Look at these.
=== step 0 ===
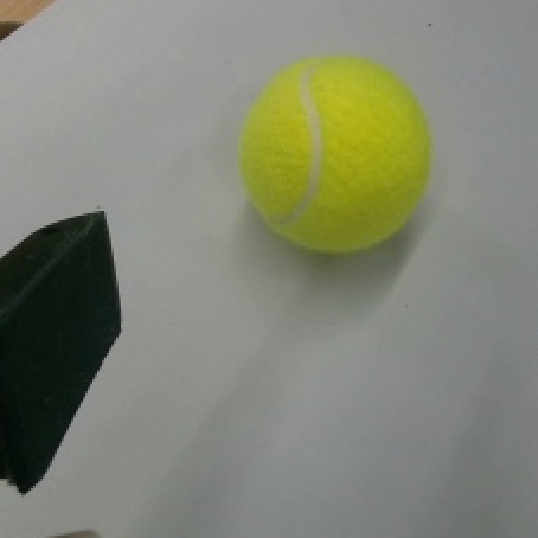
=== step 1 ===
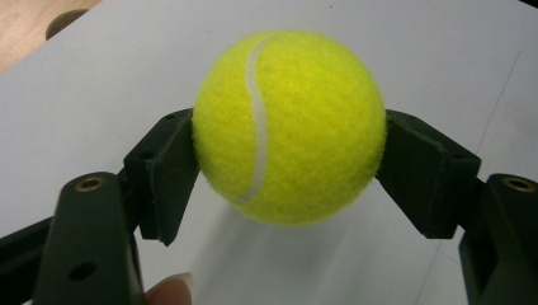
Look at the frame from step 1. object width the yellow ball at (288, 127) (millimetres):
67
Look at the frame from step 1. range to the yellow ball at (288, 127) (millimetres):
81
